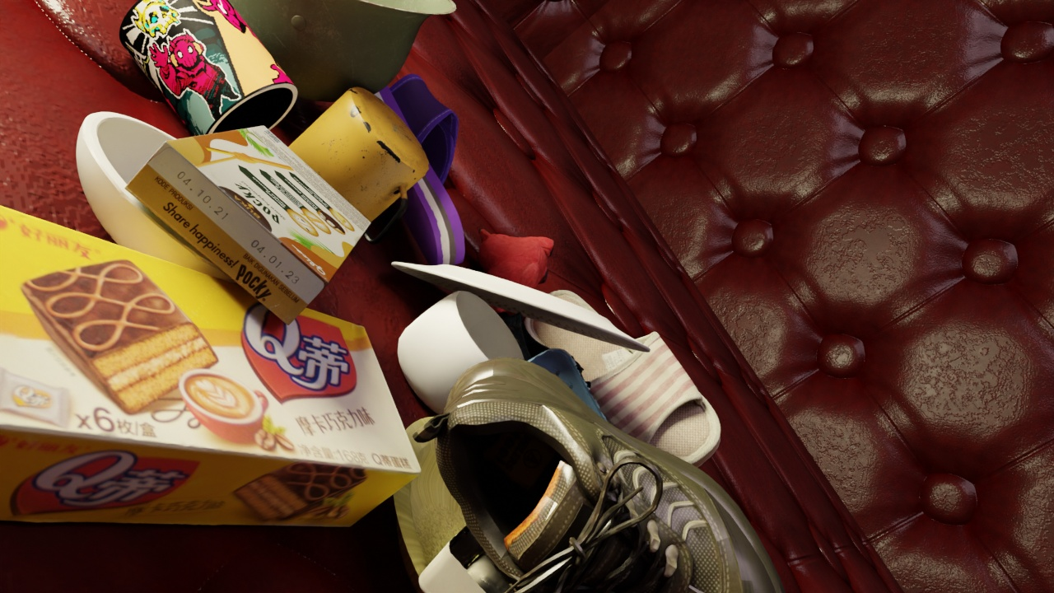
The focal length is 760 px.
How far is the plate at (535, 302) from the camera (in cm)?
68.1
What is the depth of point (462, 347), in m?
0.60
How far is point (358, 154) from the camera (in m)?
0.62
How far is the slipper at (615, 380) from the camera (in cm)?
82.7
